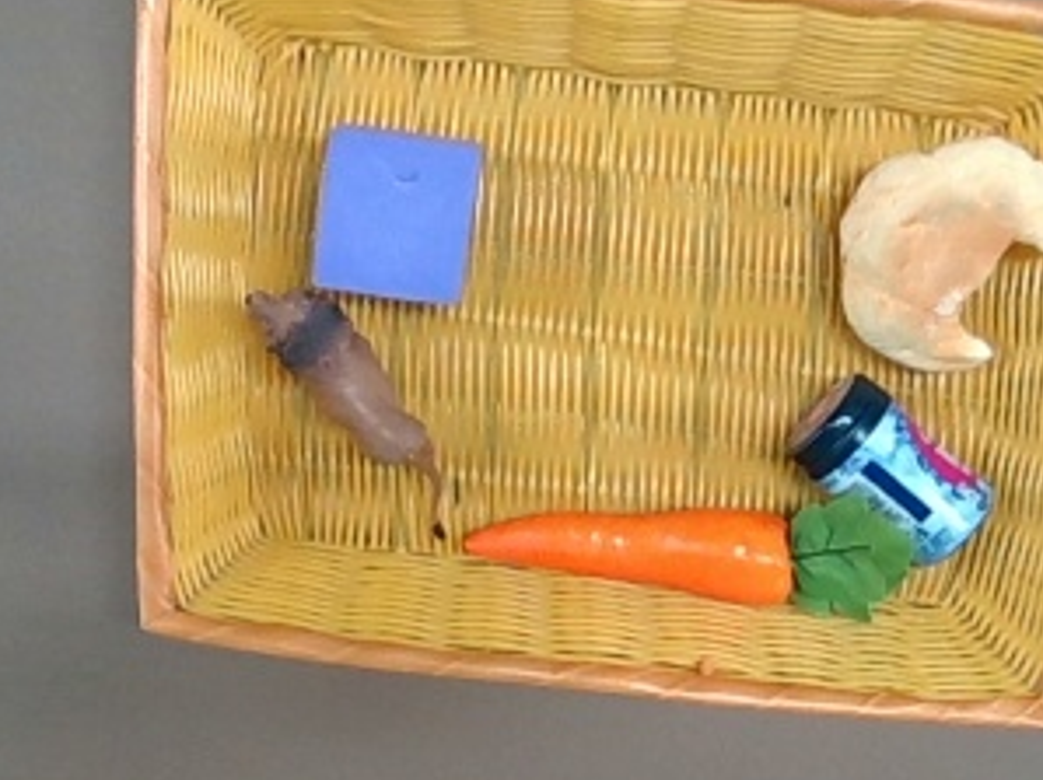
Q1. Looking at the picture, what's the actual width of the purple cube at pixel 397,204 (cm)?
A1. Just about 5.9 cm.

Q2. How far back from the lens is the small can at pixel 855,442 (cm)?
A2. It's about 55.7 cm away.

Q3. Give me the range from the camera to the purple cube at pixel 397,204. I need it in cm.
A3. About 53.1 cm.

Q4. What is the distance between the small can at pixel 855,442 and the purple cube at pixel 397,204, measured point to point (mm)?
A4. ~209 mm

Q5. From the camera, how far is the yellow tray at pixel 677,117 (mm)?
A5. Looks like 575 mm.

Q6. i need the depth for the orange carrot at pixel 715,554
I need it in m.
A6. It's roughly 0.581 m from the lens.

